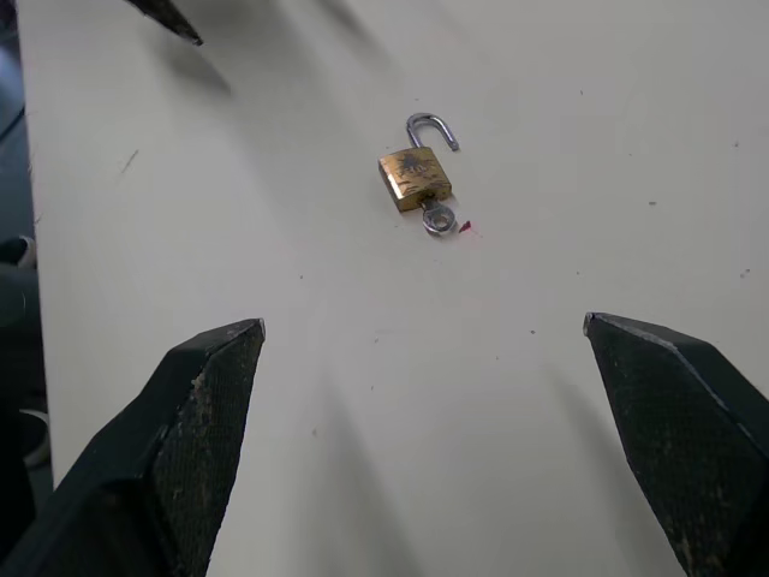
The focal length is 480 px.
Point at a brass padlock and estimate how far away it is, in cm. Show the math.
Location: (412, 173)
Edge pixels: (379, 171), (444, 174)
Size in the image = √((444 - 379)² + (174 - 171)²) = 65 px
Actual size ≈ 2.6 cm
Distance from the camera = focal length · actual size / size in the image = 480 · 2.6 / 65 = 19.2 cm
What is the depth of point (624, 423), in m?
0.088
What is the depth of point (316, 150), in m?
0.206
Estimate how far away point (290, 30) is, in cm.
24.4
